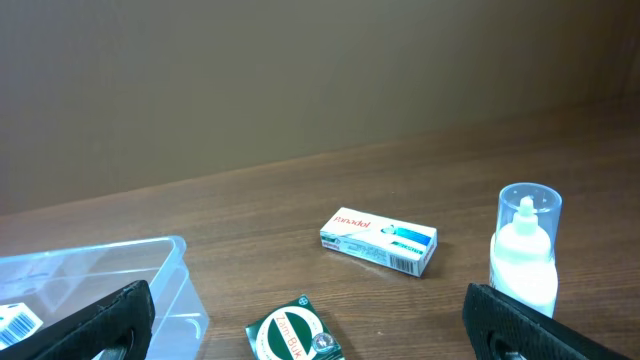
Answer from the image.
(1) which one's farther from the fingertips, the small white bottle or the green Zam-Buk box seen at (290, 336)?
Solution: The green Zam-Buk box
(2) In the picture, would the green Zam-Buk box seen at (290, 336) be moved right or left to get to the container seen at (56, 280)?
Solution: Left
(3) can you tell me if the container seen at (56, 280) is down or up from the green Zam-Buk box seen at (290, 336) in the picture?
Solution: Up
